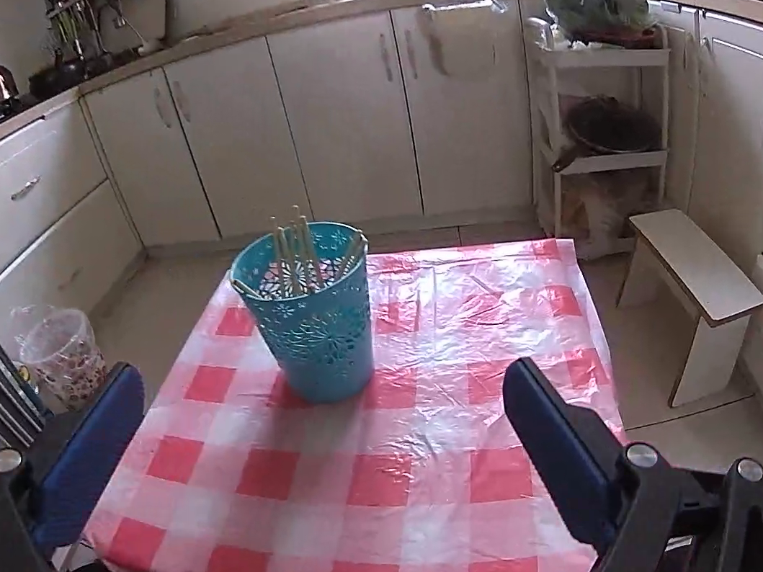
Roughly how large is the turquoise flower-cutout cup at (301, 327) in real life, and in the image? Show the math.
Actual size ≈ 19.4 cm
Edges: (297, 218), (304, 398)
Size in pixels = √((304 − 297)² + (398 − 218)²) = 180 px
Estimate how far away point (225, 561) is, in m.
0.31
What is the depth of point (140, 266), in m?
1.72
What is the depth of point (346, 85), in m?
1.26
